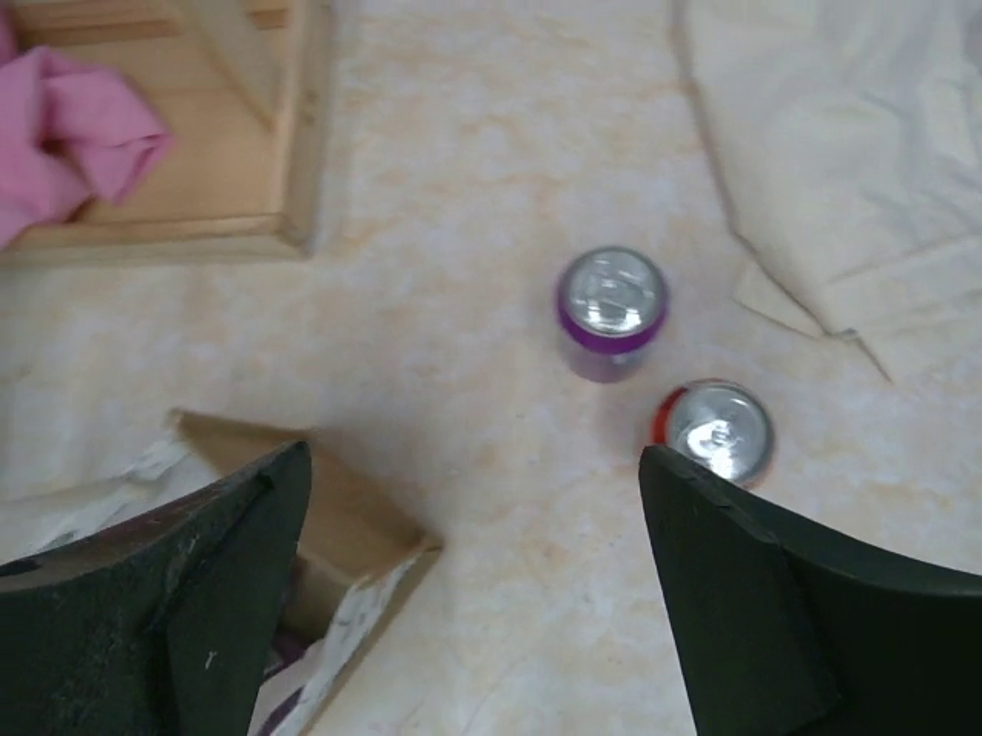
which way to nudge the arm for the purple can, left or right
A: left
B: right
B
How much does the wrist need to advance for the fingertips to be even with the purple can?
A: 273 millimetres
B: 165 millimetres
C: 450 millimetres
B
